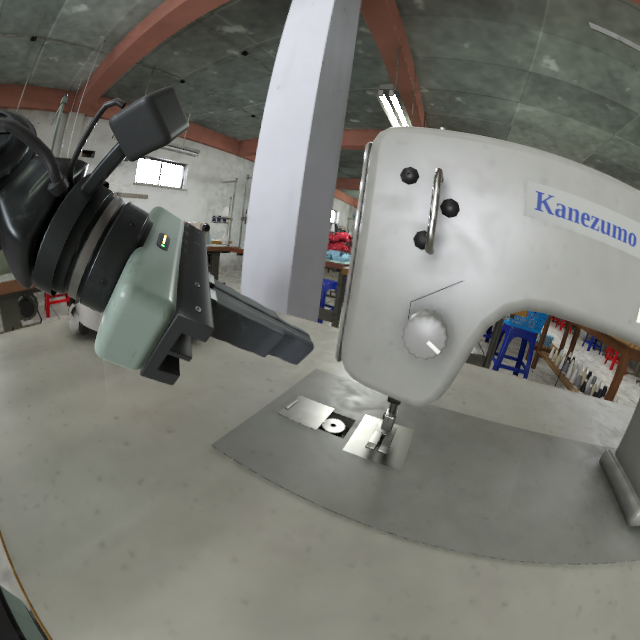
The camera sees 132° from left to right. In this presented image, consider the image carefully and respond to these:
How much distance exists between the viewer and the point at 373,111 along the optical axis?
3140mm

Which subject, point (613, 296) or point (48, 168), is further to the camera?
point (613, 296)

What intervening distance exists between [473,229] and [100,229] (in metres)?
0.184

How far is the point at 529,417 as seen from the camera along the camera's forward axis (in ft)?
0.863

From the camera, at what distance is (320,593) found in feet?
0.299

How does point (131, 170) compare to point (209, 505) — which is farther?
point (131, 170)

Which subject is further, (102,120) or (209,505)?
(102,120)

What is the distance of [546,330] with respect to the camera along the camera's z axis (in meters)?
2.334

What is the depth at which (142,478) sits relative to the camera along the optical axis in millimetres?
139

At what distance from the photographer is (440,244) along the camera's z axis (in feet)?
0.438

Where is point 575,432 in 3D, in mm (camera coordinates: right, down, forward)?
(322, 142, 223)

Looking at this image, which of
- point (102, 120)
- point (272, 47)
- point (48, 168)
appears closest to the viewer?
point (48, 168)

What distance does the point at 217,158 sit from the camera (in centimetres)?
473.2

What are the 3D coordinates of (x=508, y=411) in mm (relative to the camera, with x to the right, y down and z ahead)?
(235, 114, 277)

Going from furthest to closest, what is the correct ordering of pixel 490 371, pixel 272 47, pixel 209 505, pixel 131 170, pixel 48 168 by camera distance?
pixel 131 170 → pixel 272 47 → pixel 490 371 → pixel 209 505 → pixel 48 168

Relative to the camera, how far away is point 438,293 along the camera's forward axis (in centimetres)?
13.9

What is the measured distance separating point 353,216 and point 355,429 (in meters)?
12.779

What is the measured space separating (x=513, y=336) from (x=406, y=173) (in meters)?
2.427

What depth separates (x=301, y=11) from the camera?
1.897ft

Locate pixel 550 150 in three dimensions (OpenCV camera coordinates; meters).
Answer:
(3.311, -2.435, 2.466)

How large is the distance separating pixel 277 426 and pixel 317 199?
79.0 cm

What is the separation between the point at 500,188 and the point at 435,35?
9.089ft

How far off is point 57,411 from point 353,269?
0.932ft
